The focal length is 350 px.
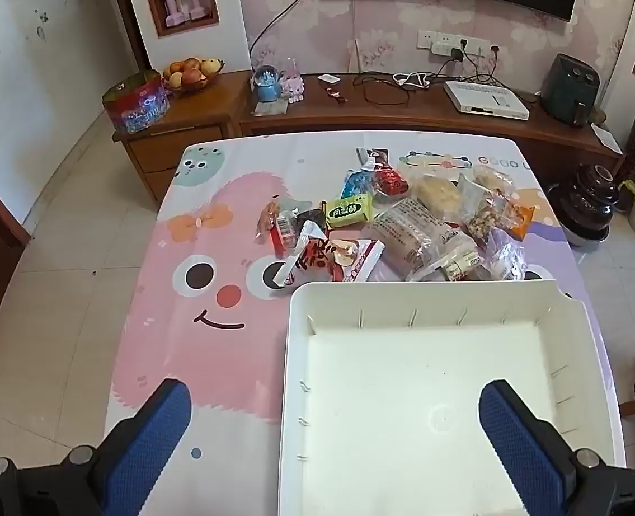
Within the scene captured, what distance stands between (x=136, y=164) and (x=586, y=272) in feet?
6.33

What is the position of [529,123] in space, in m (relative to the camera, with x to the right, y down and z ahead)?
(0.878, -0.587, 1.169)

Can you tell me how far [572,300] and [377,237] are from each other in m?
0.25

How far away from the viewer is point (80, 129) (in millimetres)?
1960

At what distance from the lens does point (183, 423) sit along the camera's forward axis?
0.10m

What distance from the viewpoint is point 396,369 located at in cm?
35.3

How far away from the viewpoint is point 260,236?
48.4 centimetres

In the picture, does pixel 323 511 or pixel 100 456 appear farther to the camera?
pixel 323 511

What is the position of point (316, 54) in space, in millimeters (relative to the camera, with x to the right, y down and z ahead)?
(-13, -921, 1357)

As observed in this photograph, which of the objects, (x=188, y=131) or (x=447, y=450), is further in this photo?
(x=188, y=131)

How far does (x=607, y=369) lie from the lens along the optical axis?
1.035 ft

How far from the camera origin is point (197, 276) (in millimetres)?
452

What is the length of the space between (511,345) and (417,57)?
141.9cm

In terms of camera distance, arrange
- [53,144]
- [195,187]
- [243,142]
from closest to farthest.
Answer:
[195,187]
[243,142]
[53,144]

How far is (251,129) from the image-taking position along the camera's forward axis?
49.54 inches

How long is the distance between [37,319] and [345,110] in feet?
5.43

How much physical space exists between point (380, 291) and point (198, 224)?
1.034ft

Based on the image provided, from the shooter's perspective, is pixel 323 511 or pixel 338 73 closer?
pixel 323 511

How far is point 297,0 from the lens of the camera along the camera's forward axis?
1.14m

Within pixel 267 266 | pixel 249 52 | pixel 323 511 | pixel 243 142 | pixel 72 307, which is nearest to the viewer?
pixel 323 511

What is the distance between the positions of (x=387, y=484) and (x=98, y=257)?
61.93 inches

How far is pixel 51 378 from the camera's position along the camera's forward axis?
1.04m

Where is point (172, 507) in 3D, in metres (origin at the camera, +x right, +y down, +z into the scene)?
(-0.163, 0.267, 0.277)
